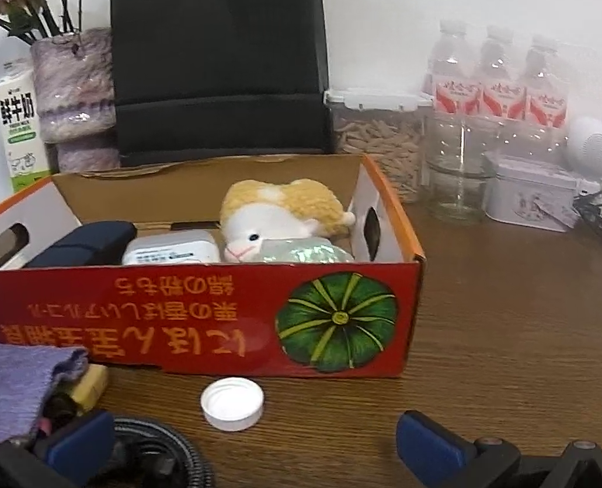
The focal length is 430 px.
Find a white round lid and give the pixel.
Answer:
(232, 404)

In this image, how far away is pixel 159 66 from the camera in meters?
0.476

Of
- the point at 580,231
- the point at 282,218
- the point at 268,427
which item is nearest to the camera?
the point at 268,427

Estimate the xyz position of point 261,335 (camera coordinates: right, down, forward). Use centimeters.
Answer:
(-2.0, 4.6, 21.4)

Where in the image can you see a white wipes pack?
(172, 248)

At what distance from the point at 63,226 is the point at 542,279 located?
466 millimetres

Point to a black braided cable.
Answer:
(163,467)

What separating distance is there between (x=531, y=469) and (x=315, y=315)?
0.142 m

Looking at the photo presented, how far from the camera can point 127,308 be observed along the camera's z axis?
20.8 centimetres

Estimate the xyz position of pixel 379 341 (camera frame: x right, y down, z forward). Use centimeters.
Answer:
(4.1, 4.9, 21.5)

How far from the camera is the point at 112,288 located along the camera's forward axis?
203mm

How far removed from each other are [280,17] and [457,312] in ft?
1.146

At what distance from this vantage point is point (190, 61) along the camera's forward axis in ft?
1.539

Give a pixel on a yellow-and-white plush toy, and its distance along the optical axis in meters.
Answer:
(286,213), 0.324 meters

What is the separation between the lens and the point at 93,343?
0.722 feet

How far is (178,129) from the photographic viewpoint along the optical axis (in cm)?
50.0

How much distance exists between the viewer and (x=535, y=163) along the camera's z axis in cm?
46.6

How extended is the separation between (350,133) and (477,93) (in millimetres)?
175

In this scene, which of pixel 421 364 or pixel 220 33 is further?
pixel 220 33

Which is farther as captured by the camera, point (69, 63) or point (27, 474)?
point (69, 63)

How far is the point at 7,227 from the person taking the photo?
0.327 m
